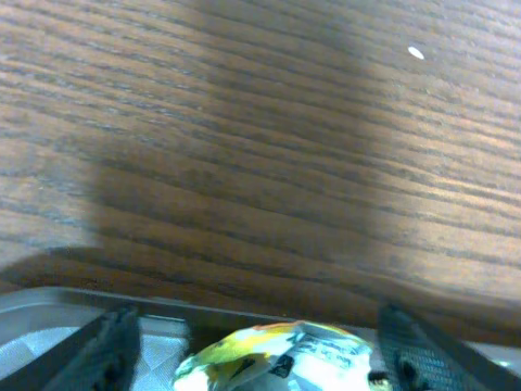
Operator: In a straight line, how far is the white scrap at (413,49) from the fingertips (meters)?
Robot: 0.123
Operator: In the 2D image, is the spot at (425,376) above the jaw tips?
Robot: no
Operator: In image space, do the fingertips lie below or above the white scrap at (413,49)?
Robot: below
